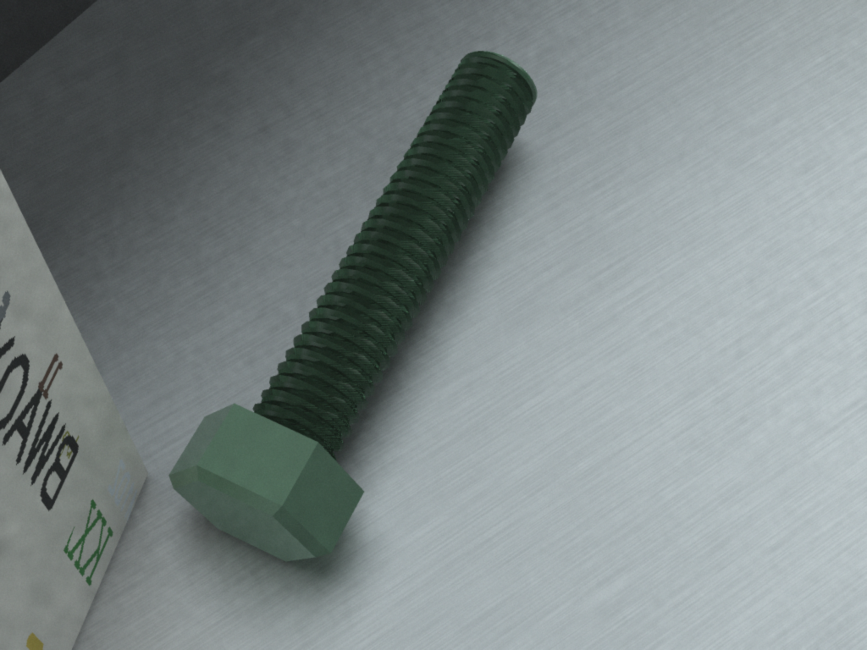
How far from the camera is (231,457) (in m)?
0.264

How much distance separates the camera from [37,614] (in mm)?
254

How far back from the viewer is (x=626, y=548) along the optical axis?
28.8 centimetres

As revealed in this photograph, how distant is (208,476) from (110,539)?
0.033 meters

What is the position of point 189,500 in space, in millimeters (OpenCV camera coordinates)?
(-48, 35, 279)

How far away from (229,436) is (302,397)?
18mm

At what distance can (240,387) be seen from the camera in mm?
304

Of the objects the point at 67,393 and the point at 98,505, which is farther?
the point at 98,505

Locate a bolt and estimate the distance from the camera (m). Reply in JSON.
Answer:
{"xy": [355, 329], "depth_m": 0.284}

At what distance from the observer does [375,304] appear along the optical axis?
0.287m

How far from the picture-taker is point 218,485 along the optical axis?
0.861ft

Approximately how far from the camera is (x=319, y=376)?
11.04 inches

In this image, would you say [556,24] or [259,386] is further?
[556,24]

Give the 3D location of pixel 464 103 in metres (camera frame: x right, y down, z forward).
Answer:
(0.007, -0.048, 0.310)

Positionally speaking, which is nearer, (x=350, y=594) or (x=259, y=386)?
(x=350, y=594)

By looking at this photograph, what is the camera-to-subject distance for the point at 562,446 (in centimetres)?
29.8

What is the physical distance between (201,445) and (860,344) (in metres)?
0.144

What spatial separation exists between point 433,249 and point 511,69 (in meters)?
0.047
